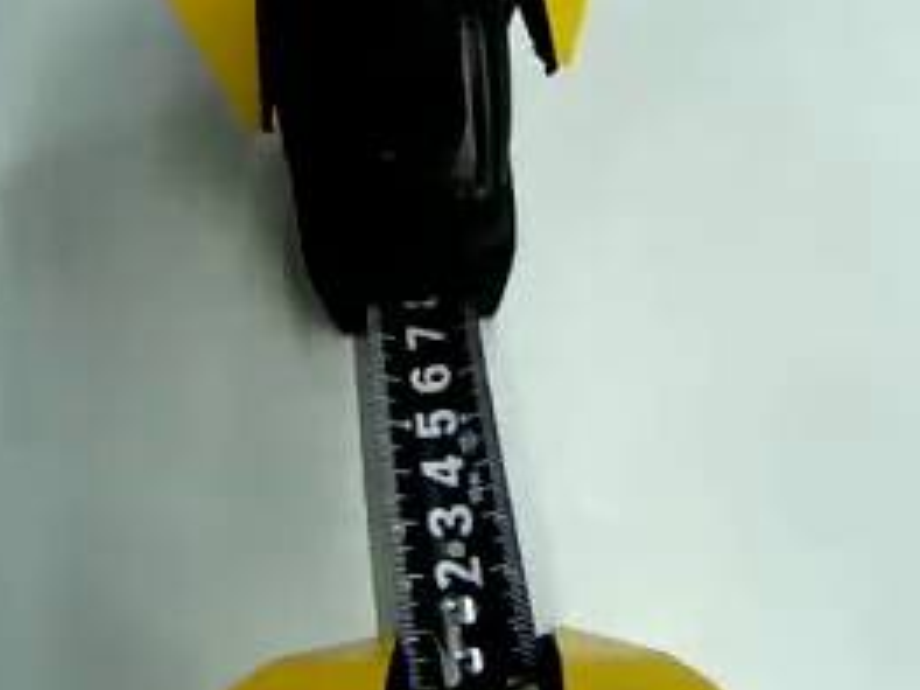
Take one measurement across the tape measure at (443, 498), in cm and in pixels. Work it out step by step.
Real size ≈ 2.4 cm
Endpoints: (374, 511), (504, 487)
Size in the image = √((504 - 374)² + (511 - 487)²) = 132 px
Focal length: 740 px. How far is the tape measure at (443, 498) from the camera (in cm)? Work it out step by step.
Depth = focal length × real size / size in the image = 740 × 2.4 / 132 = 13.5 cm
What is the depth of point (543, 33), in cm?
15.0
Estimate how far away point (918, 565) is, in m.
0.129
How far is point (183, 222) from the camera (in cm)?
18.7
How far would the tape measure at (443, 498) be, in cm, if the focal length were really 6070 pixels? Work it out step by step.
Depth = focal length × real size / size in the image = 6070 × 2.4 / 132 = 110.4 cm
